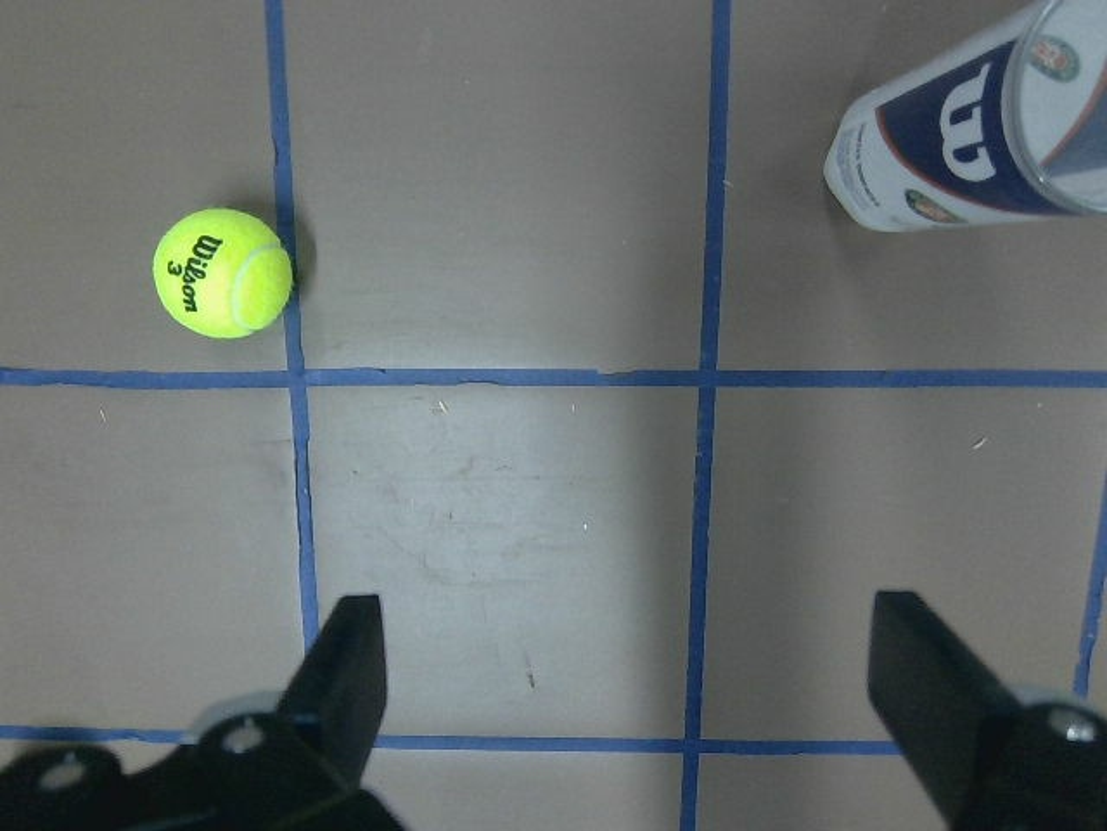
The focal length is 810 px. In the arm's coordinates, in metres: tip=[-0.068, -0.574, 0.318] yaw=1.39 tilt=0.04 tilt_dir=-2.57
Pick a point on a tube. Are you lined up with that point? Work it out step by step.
Tube: pixel (969, 148)
Going straight down, the gripper lands at: (616, 385)
Gap right in the picture ≈ 0.126 m
Gap up in the picture ≈ 0.106 m
Picture right, in the arm's axes = (cos(yaw), sin(yaw)) = (cos(1.39), sin(1.39)) = (0.180, 0.984)
Picture up, in the arm's axes = (-sin(yaw), cos(yaw)) = (-0.984, 0.180)
Move = gap right × picture right + gap up × picture up = 0.126 × (0.180, 0.984) + 0.106 × (-0.984, 0.180) = (-0.082, 0.143) m
New position = tip + move = (-0.068, -0.574) + (-0.082, 0.143) = (-0.150, -0.431) m
Distance to move = √((-0.082)² + 0.143²) = 0.165 m
Lined up (within 0.02 m)? 0.165 ≥ 0.02, so no
